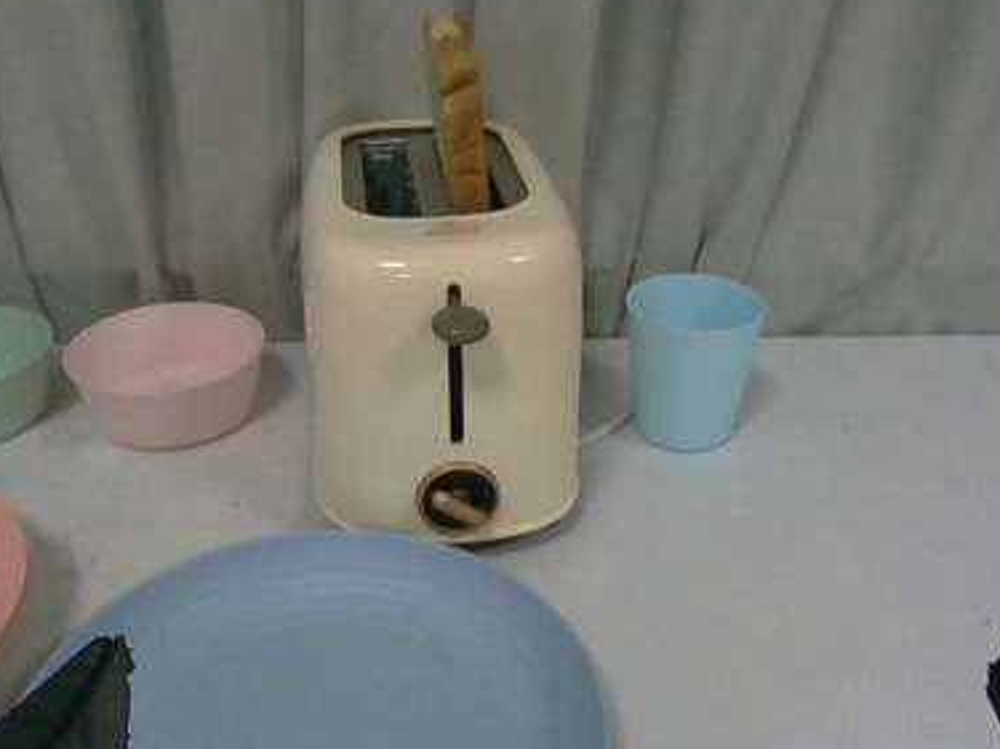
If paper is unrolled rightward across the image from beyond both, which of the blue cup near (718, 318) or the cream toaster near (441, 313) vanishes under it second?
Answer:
the blue cup
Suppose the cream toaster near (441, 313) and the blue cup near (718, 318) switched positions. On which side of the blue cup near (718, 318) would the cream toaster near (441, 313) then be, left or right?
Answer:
right
